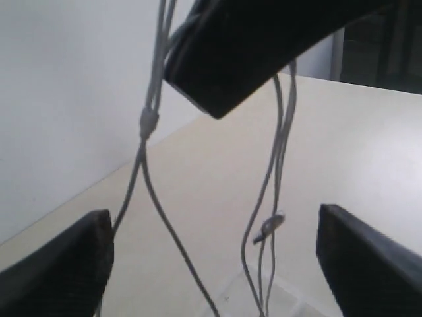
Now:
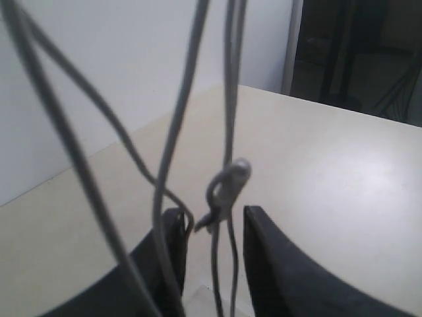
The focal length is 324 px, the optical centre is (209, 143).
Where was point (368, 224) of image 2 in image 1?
[416, 210]
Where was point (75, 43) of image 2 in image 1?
[124, 52]
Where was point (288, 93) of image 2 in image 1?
[338, 78]
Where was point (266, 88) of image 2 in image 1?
[315, 74]
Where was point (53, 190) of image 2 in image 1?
[114, 185]
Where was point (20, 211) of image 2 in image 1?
[87, 204]
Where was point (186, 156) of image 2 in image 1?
[229, 149]
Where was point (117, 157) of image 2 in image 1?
[166, 153]
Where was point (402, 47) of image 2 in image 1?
out of view
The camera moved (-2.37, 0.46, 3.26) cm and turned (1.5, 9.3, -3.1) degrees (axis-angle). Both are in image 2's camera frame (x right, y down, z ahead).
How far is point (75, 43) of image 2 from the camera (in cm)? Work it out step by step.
Same point in image 1: (124, 52)
Lens distortion: small
With the camera's turn undone = (124, 52) rotated by (-1.5, -9.3, 3.1) degrees = (71, 50)
Shift in y = 50 - 43 = 7 px, too small to triangulate
Depth by eye: about 58.7 cm
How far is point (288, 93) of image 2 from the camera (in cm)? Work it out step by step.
Same point in image 1: (338, 78)
Lens distortion: small
With the camera's turn undone = (338, 78) rotated by (-1.5, -9.3, 3.1) degrees = (283, 95)
Shift in x = 283 - 288 = -5 px, too small to triangulate
Depth by eye: about 158.5 cm
